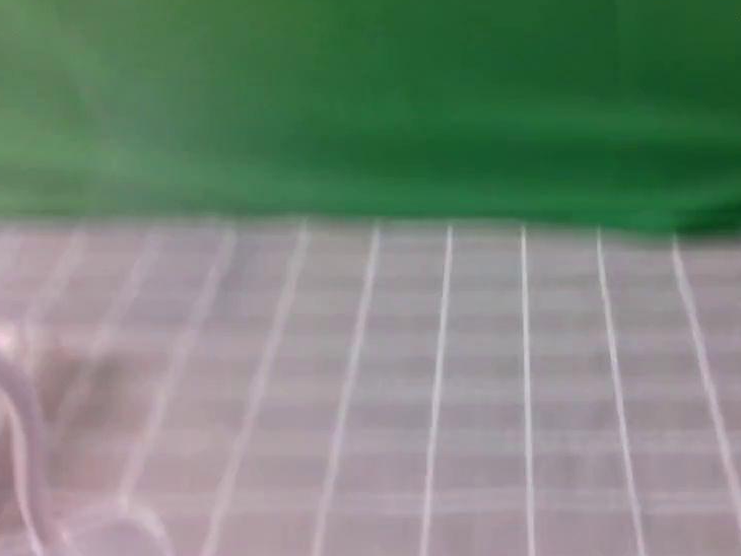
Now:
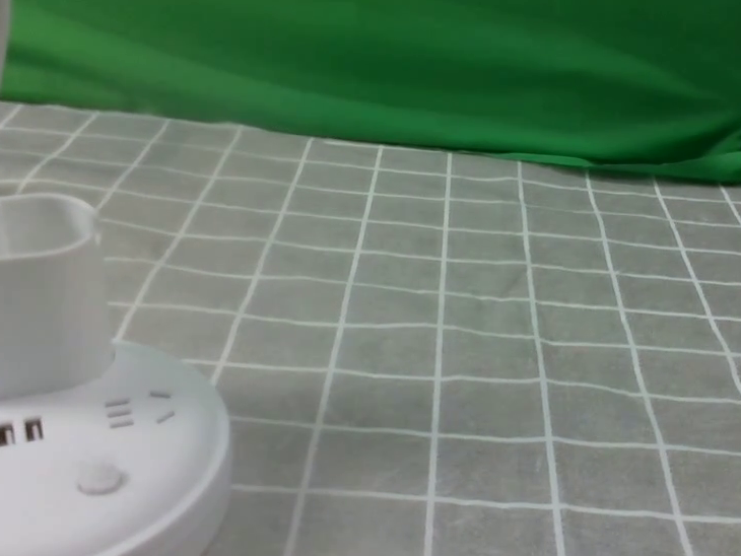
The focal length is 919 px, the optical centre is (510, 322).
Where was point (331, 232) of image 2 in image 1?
[407, 368]
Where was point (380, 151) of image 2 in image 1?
[449, 244]
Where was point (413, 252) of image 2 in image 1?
[495, 387]
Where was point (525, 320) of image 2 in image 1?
[619, 476]
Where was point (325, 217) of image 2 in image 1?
[400, 350]
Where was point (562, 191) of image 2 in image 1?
[649, 276]
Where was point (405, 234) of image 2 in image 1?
[485, 362]
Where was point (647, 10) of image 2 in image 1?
[728, 64]
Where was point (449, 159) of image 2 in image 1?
[523, 242]
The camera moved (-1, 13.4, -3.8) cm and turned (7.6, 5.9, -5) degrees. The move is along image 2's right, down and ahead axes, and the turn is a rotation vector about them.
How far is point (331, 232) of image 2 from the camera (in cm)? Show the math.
In image 1: (407, 368)
Lens distortion: small
Corrected for the turn = (407, 368) rotated by (-7.6, -5.9, 5) degrees = (298, 480)
Disparity in y = 480 - 232 = 248 px
Pixels from centre = 480 - 322 = 158 px
Depth = (focal length * move down - pixels from centre * move ahead) / disparity = (919 * 13.4 - 158 * (-3.8)) / 248 = (12314.6 - (-600.4)) / 248 = 12915 / 248 = 52.1 cm
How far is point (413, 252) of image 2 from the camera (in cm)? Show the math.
In image 1: (495, 387)
Lens distortion: small
Corrected for the turn = (495, 387) rotated by (-7.6, -5.9, 5) degrees = (387, 507)
Disparity in y = 507 - 252 = 255 px
Pixels from centre = 507 - 322 = 185 px
Depth = (focal length * move down - pixels from centre * move ahead) / disparity = (919 * 13.4 - 185 * (-3.8)) / 255 = (12314.6 - (-703)) / 255 = 13017.6 / 255 = 51.0 cm
